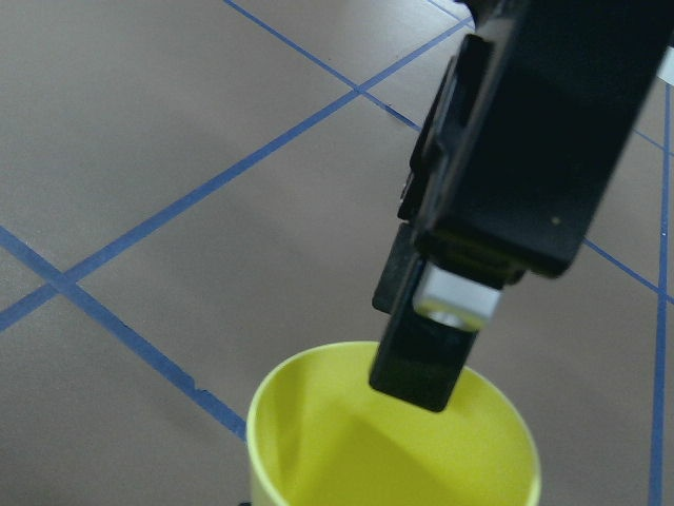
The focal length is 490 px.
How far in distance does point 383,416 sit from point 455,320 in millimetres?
63

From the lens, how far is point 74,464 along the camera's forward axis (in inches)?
9.30

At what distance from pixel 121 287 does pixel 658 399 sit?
43.5cm

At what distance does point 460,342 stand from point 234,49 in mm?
492

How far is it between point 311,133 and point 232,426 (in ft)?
0.979

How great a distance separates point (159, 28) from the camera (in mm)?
499

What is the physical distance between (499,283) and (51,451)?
233 mm

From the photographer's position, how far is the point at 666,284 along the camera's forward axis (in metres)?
0.537

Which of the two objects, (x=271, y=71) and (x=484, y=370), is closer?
(x=484, y=370)

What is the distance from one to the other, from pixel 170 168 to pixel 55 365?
176 mm

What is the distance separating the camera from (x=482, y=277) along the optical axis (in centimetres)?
11.3

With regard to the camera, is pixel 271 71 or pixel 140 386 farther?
pixel 271 71

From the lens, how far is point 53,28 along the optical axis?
440 millimetres

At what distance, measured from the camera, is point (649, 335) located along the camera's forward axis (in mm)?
466

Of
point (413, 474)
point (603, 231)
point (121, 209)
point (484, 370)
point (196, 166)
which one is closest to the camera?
point (413, 474)

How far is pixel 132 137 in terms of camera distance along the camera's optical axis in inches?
15.33

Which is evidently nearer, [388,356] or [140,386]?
[388,356]

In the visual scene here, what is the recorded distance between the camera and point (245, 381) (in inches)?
11.60

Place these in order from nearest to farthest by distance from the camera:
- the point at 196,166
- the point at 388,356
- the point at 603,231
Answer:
the point at 388,356 < the point at 196,166 < the point at 603,231

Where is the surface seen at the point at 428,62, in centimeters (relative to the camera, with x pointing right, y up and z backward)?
(12.7, 26.9, -68.5)

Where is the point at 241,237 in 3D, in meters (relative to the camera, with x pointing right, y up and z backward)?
(-0.071, 0.013, -0.364)

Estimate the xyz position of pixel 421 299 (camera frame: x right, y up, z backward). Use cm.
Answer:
(2.0, -1.1, -11.5)

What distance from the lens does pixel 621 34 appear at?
9.2 cm
